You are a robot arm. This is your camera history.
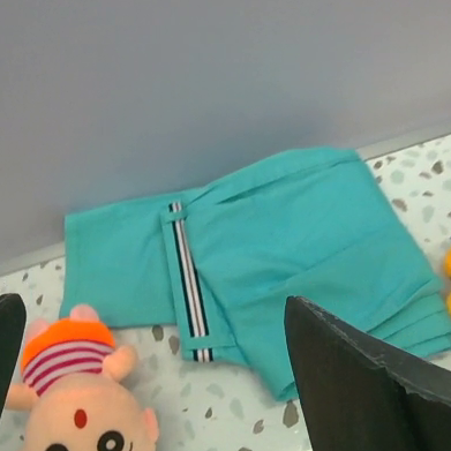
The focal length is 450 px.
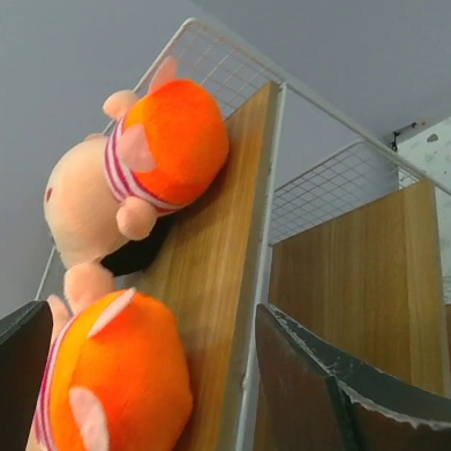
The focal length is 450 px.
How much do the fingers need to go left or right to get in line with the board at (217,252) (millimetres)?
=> Right by 32 millimeters
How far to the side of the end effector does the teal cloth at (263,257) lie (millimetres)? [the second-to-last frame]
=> Right by 98 millimeters
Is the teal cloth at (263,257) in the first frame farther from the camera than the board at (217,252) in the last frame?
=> Yes
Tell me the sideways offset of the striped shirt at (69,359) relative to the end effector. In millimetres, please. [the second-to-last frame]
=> Left by 90 millimeters
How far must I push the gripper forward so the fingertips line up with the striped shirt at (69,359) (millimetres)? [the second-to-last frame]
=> Approximately 107 millimeters
